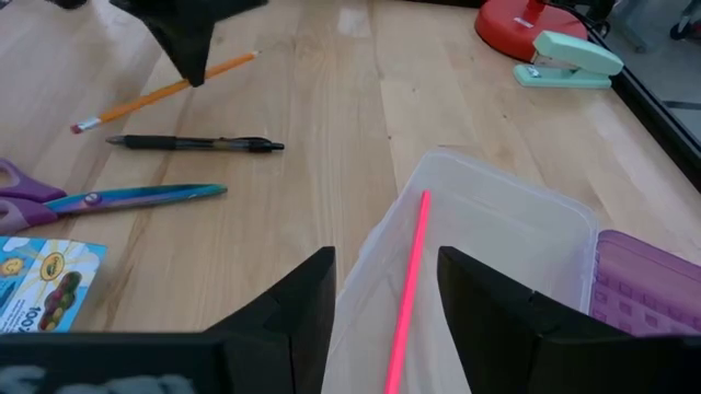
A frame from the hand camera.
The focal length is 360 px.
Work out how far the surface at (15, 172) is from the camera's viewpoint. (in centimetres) 25.4 centimetres
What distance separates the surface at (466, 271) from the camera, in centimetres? 8.5 centimetres
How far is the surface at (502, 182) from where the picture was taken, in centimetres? 27.0 centimetres
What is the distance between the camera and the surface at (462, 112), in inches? 14.7 inches
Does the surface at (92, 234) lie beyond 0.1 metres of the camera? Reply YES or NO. YES
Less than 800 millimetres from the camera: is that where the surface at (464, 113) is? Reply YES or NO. YES
